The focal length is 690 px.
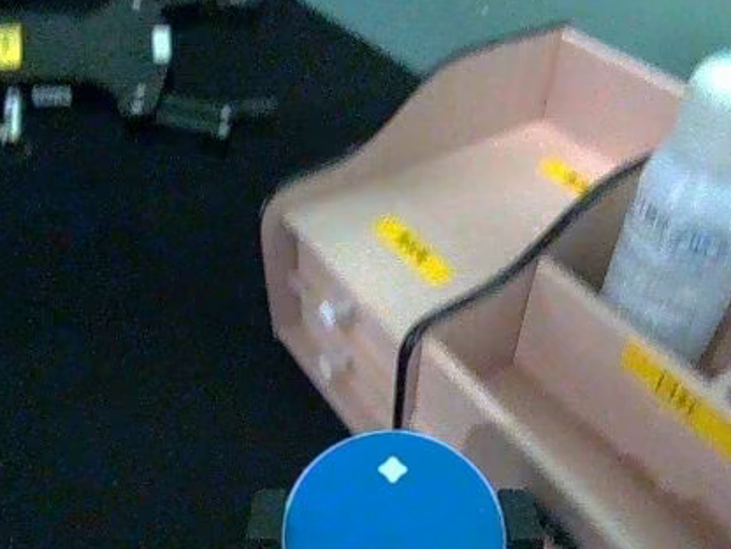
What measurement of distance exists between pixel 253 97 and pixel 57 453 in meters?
0.369

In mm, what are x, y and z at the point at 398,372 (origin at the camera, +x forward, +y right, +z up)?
(275, 13, -39)

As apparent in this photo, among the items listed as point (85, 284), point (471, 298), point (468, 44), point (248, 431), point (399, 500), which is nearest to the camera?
point (399, 500)

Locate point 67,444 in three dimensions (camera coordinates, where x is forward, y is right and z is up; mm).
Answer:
(332, -145, -83)

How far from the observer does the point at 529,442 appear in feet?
0.758

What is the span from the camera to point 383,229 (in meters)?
0.327

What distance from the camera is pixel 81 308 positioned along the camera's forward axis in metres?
0.402

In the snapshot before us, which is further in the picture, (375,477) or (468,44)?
(468,44)

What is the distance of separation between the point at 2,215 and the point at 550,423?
38.3 centimetres

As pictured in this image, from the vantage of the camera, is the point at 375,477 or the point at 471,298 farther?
the point at 471,298

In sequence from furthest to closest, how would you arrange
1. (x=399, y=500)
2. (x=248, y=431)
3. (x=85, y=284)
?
(x=85, y=284) > (x=248, y=431) > (x=399, y=500)

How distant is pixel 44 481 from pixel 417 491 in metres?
0.236

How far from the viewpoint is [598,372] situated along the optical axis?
0.268 m

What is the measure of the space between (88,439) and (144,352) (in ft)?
0.193

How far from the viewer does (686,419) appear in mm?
238

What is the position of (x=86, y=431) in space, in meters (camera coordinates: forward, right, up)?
(0.337, -0.138, -0.078)

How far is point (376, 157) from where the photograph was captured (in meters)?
0.350

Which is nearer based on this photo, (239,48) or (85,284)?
(85,284)

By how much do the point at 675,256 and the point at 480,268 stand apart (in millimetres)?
93

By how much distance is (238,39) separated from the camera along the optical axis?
27.10 inches

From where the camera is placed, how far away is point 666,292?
24.2 cm

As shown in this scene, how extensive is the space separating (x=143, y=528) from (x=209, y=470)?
39 millimetres

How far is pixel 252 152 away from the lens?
0.537 m
